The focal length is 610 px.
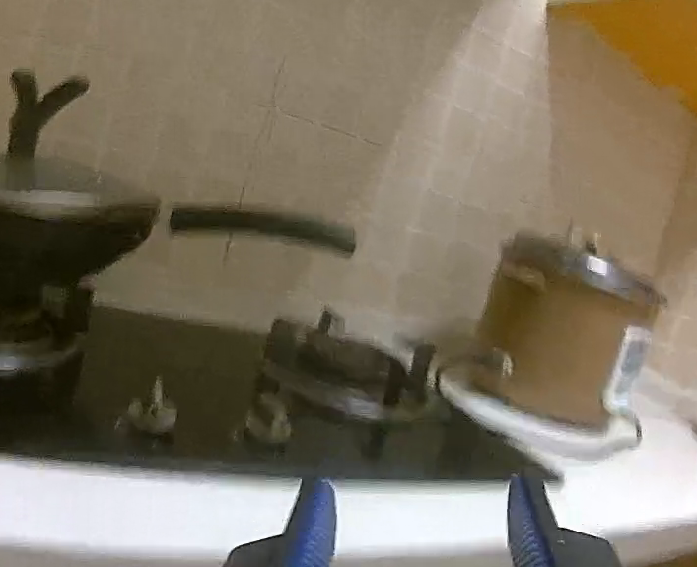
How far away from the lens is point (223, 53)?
82.9 centimetres

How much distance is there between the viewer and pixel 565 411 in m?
0.793

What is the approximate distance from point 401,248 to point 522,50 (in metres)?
0.432

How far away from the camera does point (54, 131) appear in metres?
0.759

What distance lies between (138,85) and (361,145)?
36.2cm

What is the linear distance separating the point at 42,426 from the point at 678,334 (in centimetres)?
126.1

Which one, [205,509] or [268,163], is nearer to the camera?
[205,509]

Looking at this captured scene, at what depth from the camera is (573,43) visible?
3.500ft

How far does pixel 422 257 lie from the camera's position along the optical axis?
1.048m

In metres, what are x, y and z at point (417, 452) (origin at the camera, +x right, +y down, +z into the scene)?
(0.065, 0.162, 0.564)

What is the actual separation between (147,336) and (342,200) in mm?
413

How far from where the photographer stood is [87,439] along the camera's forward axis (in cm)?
40.7

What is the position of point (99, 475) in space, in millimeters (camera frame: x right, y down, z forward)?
(-172, 125, 372)

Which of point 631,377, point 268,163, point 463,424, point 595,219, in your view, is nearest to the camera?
point 463,424

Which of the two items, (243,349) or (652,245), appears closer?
(243,349)

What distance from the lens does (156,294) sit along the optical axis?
870 millimetres

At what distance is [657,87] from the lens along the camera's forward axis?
118.2 cm

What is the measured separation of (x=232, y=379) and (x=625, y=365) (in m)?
0.538

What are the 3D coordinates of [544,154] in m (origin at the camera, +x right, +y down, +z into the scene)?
(0.369, -0.253, 1.102)

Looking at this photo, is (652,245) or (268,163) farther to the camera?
(652,245)

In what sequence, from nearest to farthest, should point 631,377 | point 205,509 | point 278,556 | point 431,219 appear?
point 278,556 < point 205,509 < point 631,377 < point 431,219

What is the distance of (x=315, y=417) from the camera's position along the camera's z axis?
0.587 meters

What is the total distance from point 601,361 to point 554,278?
5.24 inches
